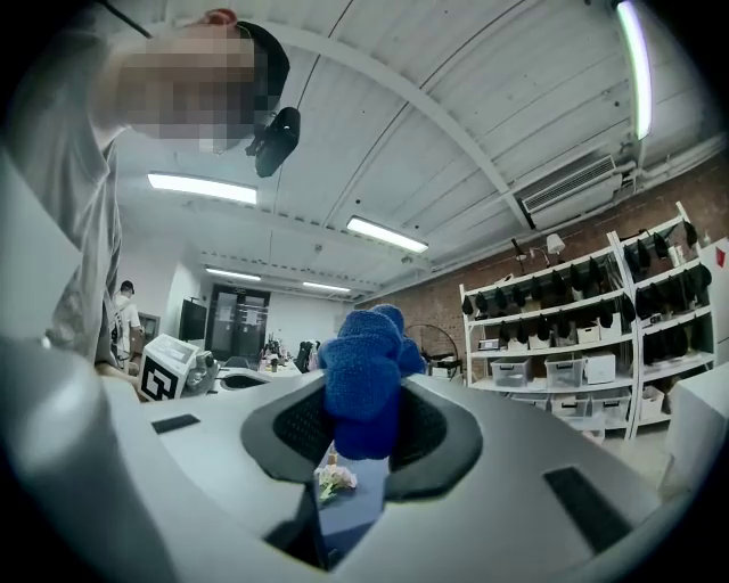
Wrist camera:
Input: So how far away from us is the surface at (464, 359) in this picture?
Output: About 2.71 m
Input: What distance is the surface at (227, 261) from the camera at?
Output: About 3.47 m
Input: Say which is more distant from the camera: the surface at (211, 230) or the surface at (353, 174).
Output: The surface at (211, 230)
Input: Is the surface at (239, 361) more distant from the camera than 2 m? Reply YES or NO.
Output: YES
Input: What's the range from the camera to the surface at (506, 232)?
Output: About 2.38 m
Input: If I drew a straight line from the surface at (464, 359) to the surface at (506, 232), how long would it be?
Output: About 2.33 m
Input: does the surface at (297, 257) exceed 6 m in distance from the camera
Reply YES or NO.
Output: NO
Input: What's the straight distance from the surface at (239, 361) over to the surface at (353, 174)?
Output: About 3.43 m
